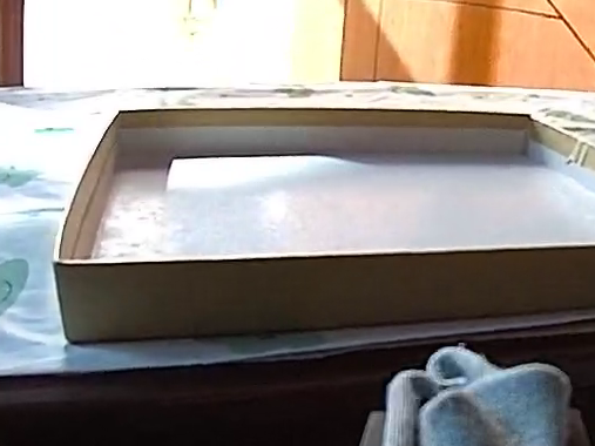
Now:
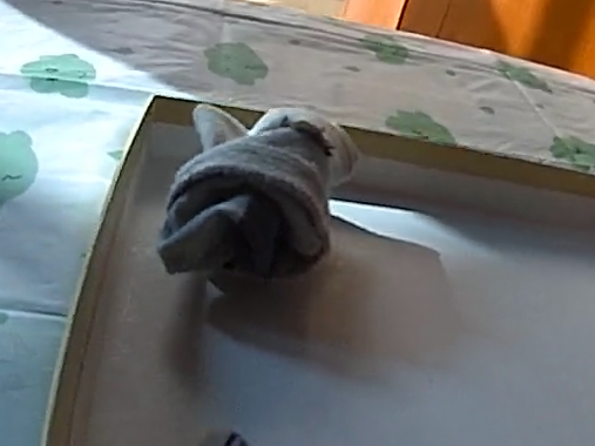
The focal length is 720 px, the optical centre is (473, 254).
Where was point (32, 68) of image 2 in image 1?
[34, 126]
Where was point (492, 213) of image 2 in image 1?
[369, 148]
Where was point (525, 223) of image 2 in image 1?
[395, 151]
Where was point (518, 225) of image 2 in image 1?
[389, 152]
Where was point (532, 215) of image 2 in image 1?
[400, 145]
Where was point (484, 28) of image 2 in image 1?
hidden
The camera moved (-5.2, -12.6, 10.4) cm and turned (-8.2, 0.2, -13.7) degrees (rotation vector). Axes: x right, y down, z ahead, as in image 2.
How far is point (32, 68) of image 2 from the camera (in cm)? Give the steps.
Same point in image 1: (34, 126)
Lens distortion: too large to triangulate
Estimated depth ≈ 30.5 cm
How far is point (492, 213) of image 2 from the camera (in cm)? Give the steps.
Same point in image 1: (369, 148)
Lens distortion: small
Without the rotation = (369, 148) rotated by (8.2, -0.2, 13.7) degrees = (404, 18)
Shift in y = 18 - 213 = -195 px
Pixels from centre = 18 - 254 = -236 px
Depth = (focal length * move down - pixels from centre * move ahead) / shift = (720 * (-12.6) - (-236) * 10.4) / (-195) = (-9072 - (-2454.4)) / (-195) = -6617.6 / (-195) = 33.9 cm
